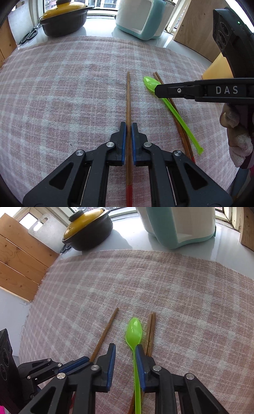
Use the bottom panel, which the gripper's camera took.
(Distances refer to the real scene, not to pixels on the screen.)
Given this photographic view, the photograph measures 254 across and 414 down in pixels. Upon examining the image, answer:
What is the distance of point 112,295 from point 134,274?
0.051m

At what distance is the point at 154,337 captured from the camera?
134 millimetres

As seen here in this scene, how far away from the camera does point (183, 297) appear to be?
135 millimetres

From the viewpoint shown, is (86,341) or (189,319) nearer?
(189,319)

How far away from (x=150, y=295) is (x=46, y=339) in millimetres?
272

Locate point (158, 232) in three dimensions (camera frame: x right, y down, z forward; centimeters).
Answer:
(4.5, -10.9, 12.1)

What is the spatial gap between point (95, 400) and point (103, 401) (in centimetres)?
1.5

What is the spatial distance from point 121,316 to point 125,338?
34mm

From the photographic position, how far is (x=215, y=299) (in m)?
0.115

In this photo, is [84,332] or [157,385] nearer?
[157,385]

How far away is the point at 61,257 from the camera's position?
0.390 metres

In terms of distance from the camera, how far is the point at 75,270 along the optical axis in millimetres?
271

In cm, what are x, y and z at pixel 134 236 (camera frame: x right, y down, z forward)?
(2.1, -18.4, 23.0)

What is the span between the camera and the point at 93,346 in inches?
6.45

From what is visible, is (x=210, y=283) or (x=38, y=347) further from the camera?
(x=38, y=347)

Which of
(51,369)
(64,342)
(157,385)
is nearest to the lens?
(157,385)

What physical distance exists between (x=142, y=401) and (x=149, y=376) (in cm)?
7.9

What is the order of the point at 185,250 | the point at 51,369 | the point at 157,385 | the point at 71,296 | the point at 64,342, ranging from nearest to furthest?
the point at 157,385
the point at 51,369
the point at 185,250
the point at 64,342
the point at 71,296

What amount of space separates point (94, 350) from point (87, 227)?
282 mm

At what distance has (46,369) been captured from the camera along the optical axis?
118 mm

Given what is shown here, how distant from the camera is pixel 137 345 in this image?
0.374ft

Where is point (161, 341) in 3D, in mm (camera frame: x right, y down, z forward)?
(43, 38, 128)

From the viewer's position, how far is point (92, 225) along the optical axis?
0.688ft
